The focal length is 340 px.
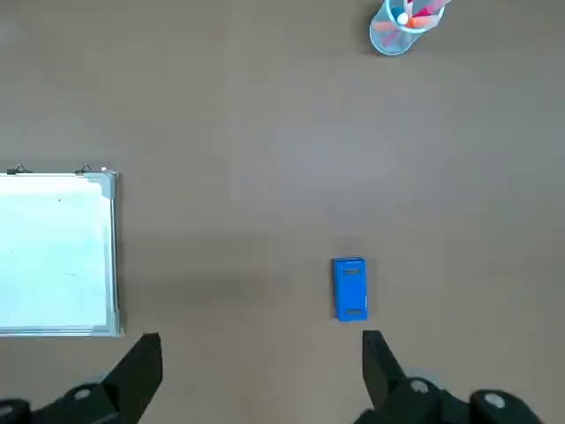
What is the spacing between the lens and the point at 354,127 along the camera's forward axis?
614 millimetres

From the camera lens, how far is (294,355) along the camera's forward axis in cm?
63.8

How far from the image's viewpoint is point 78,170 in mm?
612

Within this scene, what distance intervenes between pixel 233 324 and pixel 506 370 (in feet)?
1.721

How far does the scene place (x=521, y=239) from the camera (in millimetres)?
630

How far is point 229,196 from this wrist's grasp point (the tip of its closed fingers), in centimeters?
47.9

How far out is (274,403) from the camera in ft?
2.108

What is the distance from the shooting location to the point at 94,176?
59.7 centimetres

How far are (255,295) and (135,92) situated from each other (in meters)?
0.425

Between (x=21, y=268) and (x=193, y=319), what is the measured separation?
32.3 centimetres

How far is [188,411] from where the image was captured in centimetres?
64.2

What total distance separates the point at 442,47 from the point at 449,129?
147mm

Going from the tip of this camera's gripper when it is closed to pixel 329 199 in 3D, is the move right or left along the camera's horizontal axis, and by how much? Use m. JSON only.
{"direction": "right", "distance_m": 0.092}

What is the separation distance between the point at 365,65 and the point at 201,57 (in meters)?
0.291

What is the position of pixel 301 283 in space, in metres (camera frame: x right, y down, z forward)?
(0.033, 0.128, 0.630)

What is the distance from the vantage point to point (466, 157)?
2.032ft

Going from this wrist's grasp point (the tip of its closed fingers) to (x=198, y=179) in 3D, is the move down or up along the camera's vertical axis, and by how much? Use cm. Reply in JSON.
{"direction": "up", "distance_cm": 11.6}

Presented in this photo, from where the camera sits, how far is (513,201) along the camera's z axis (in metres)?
0.625

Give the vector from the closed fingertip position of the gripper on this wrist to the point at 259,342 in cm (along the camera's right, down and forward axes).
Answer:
(-3.6, 18.5, 48.0)

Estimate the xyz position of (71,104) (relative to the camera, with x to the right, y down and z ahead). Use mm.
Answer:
(-378, -195, 606)

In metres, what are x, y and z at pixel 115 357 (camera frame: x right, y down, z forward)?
(-0.315, 0.269, 0.634)

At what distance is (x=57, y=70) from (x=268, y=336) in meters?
0.612
